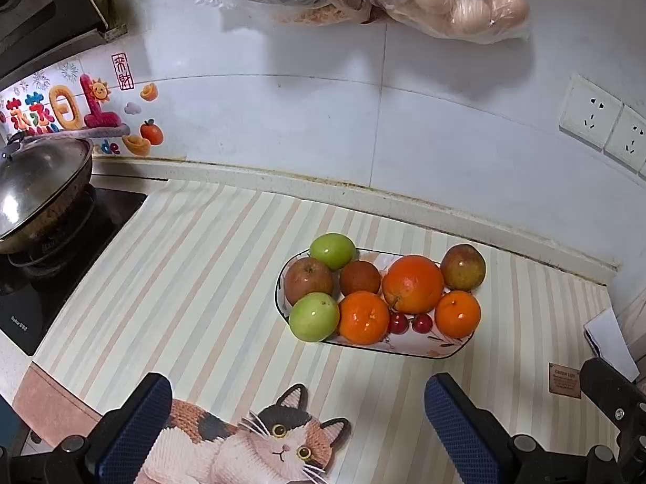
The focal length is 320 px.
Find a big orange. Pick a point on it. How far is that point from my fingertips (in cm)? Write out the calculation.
Where the fingertips would meet: at (295, 366), depth: about 13.1 cm
Big orange: at (365, 316), depth: about 36.4 cm
Ahead = object depth - fingertip depth = 36.4 - 13.1 = 23.3 cm
Right of the fingertips: about 8.0 cm
Down from the fingertips: about 0.4 cm
Total distance = sqrt(ahead^2 + right^2 + down^2) = sqrt(23.3^2 + 8.0^2 + 0.4^2) = 24.6 cm
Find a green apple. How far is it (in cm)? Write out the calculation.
Position in the image: (313, 320)
Opposite edges: (289, 317), (339, 317)
Apparent span = 339 - 289 = 50 px
True span: about 5.6 cm
Distance = focal length * true span / apparent span = 320 * 5.6 / 50 = 35.8 cm
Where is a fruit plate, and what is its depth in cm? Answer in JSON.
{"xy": [432, 344], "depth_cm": 39.2}
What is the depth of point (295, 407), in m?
0.36
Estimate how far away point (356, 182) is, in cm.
52.9
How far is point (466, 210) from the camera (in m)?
0.49
